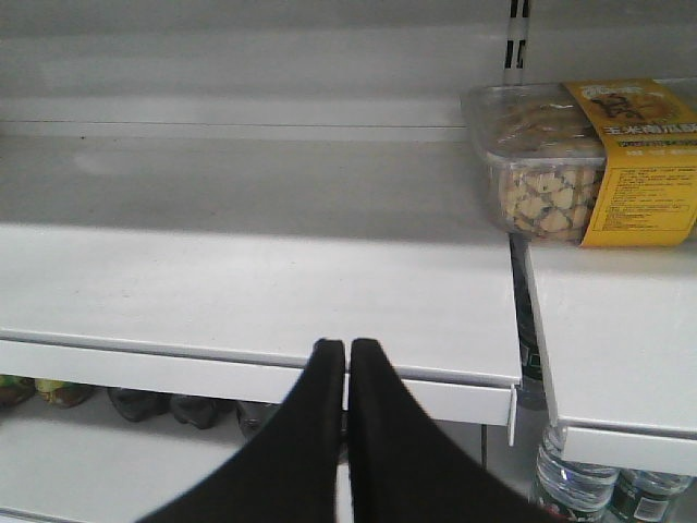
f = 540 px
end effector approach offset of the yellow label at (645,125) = 11.2 inches
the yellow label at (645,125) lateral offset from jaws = 8.4 inches right
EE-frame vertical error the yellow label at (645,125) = 0.5 inches up
